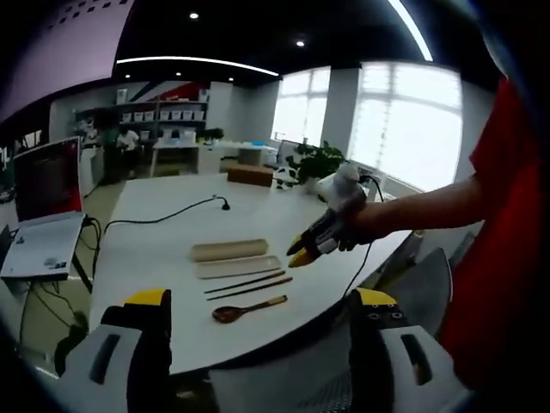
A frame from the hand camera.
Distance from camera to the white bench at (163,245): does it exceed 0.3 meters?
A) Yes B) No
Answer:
A)
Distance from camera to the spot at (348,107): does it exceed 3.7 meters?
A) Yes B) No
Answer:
B)
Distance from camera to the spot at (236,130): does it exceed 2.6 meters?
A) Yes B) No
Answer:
A)
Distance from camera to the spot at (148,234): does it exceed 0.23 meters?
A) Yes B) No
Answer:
A)
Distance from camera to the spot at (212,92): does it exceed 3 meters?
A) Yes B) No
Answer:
A)
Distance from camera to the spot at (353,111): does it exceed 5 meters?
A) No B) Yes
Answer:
A)
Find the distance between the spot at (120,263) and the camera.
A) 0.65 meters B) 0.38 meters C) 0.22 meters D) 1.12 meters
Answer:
B)
